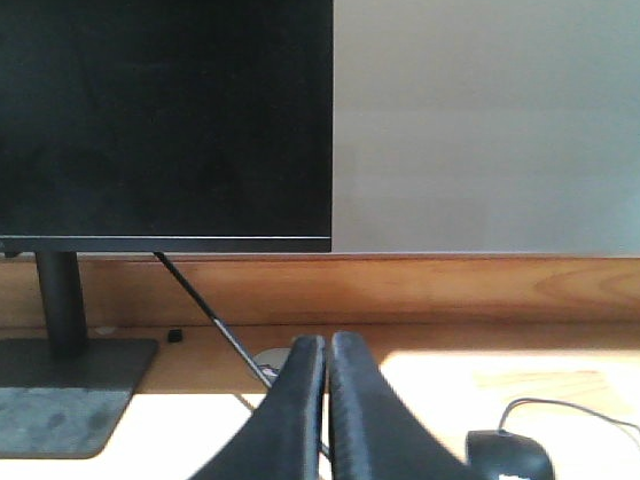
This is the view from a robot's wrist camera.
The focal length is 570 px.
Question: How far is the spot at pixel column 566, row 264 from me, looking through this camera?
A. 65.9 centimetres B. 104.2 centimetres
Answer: A

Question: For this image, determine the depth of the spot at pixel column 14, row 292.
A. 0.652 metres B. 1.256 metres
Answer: A

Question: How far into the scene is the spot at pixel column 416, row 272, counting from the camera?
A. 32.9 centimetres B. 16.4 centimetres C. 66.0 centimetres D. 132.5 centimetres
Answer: C

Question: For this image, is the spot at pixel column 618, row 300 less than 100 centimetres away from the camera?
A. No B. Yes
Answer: B

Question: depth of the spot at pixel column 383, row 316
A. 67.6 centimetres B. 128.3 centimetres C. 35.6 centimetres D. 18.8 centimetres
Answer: A

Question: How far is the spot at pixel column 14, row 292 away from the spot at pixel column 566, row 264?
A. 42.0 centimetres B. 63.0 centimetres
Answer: B

